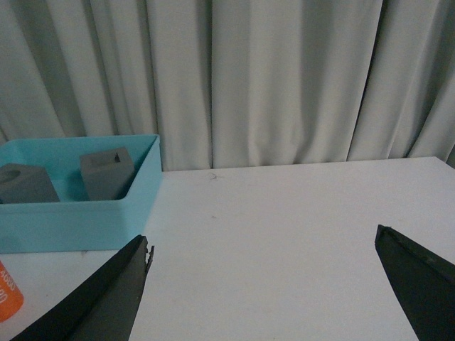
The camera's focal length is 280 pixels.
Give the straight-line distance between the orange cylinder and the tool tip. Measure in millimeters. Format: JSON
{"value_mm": 403}
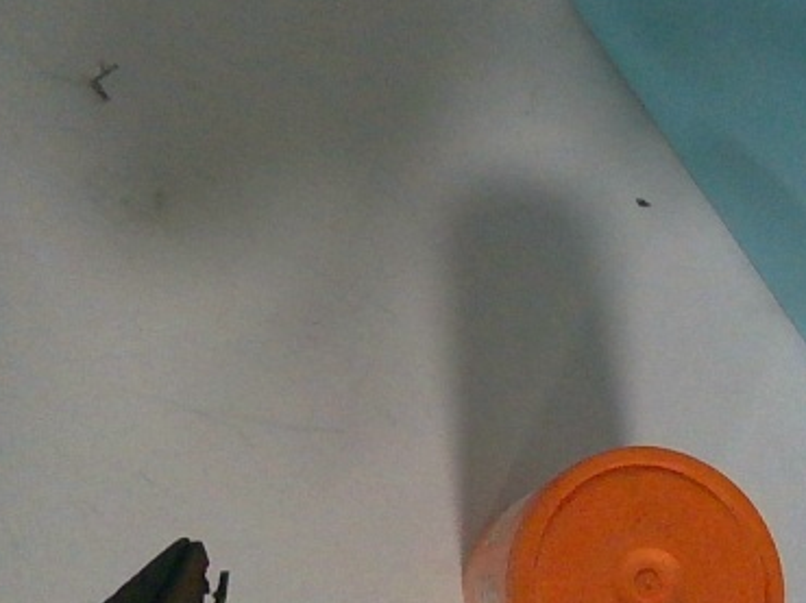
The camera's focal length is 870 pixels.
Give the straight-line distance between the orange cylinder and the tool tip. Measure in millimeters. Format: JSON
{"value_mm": 44}
